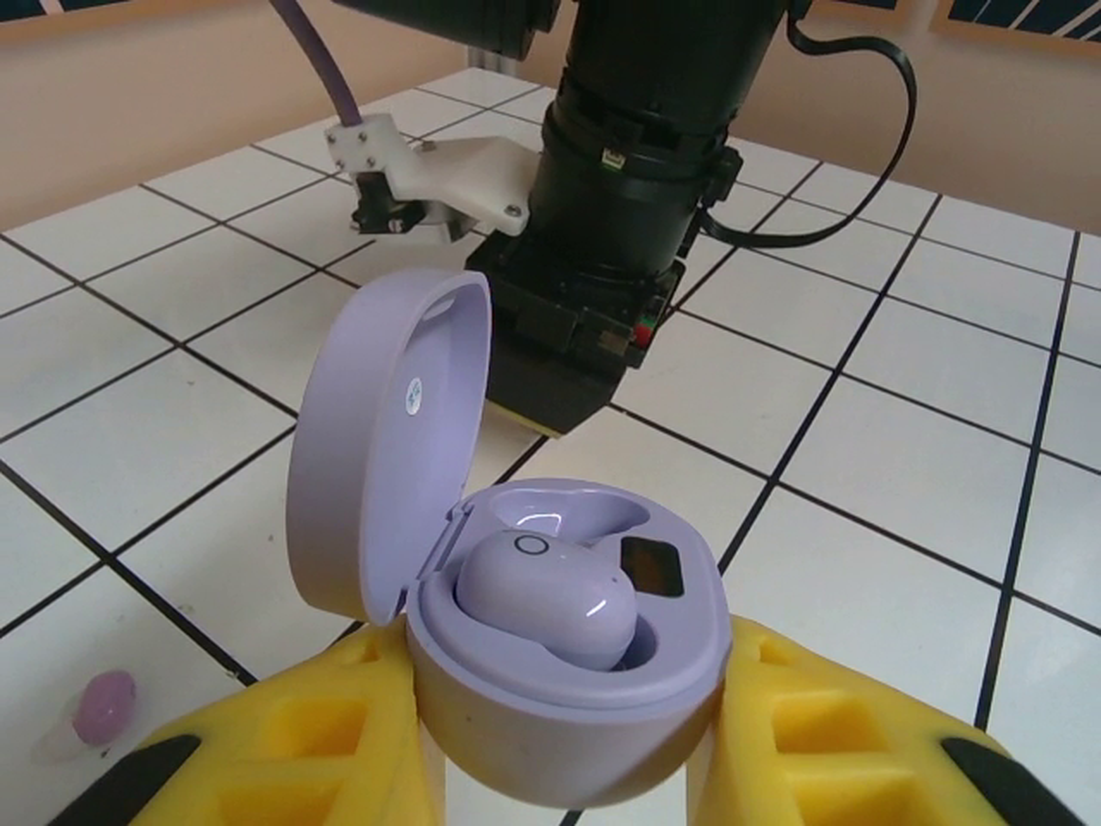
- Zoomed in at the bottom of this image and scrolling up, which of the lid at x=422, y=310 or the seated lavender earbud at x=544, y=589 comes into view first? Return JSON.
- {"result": "the seated lavender earbud"}
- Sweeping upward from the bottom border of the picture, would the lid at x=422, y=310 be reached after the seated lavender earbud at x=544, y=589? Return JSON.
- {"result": "yes"}
